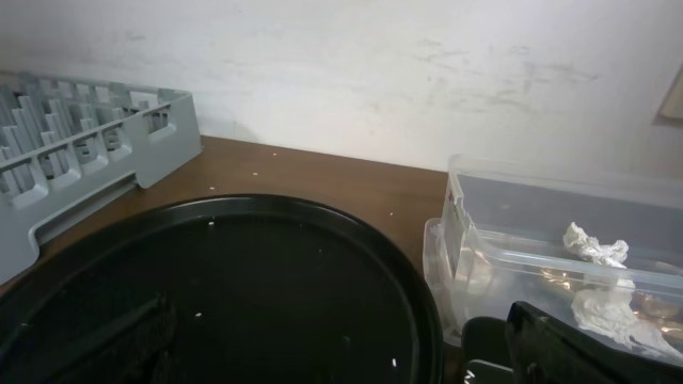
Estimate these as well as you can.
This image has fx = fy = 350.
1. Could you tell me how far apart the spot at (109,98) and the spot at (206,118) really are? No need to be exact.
16 cm
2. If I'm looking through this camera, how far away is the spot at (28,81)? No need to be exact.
63 cm
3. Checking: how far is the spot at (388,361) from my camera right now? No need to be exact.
28 cm
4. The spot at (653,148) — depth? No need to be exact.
53 cm
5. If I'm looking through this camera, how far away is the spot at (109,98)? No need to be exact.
61 cm
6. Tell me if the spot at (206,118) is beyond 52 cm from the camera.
yes
